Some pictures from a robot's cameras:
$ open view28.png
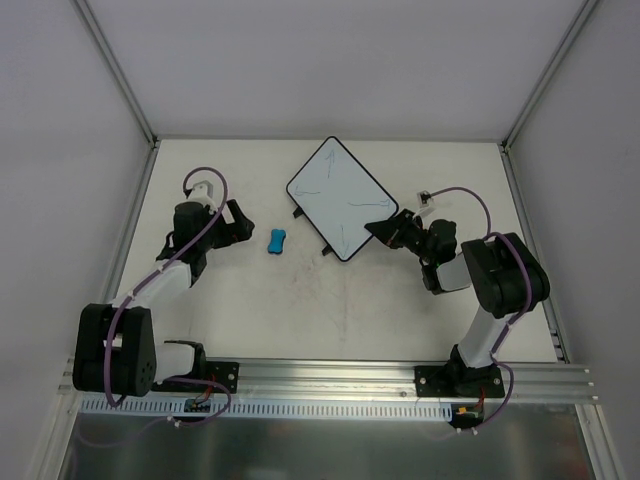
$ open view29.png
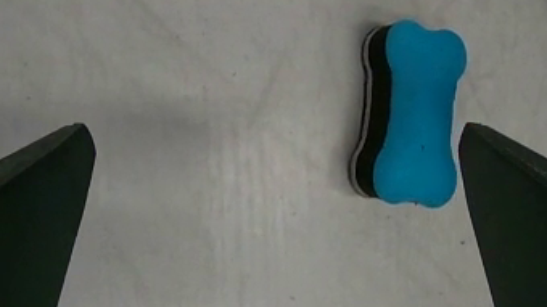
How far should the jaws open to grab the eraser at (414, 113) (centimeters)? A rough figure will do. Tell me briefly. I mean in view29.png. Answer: To fit around the eraser at (414, 113), the fingers should spread 4 centimeters.
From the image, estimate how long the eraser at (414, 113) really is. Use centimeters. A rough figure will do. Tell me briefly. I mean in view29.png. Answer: The maximum extent of the eraser at (414, 113) is roughly 7 centimeters.
